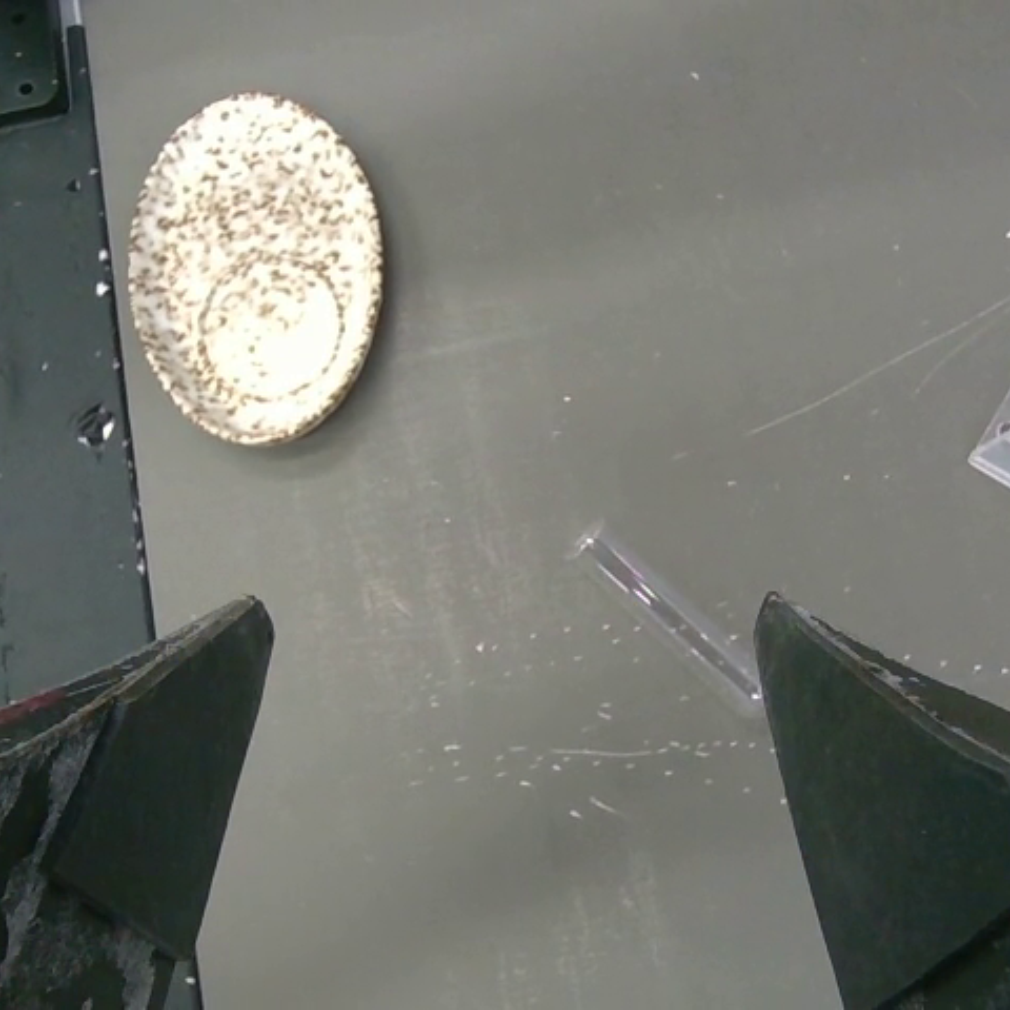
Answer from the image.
Input: What is the depth value of the round speckled disc?
a: 373 mm
b: 170 mm
c: 819 mm
Output: a
Input: Determine whether the round speckled disc is narrower than 200 mm.
a: Yes
b: No
Output: a
